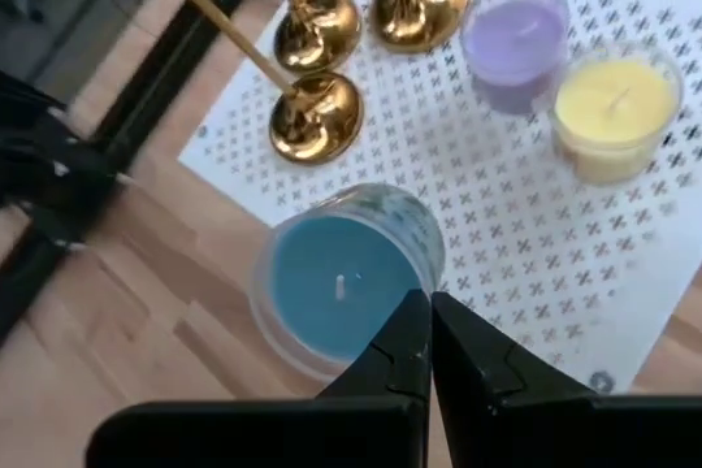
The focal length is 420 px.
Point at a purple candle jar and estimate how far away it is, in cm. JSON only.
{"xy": [512, 37], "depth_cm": 21.0}
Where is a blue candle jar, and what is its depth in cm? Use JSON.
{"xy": [354, 252], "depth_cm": 11.2}
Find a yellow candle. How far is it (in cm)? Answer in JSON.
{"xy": [616, 102], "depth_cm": 18.0}
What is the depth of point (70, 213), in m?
0.537
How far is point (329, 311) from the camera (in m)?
0.113
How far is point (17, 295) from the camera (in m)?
0.540
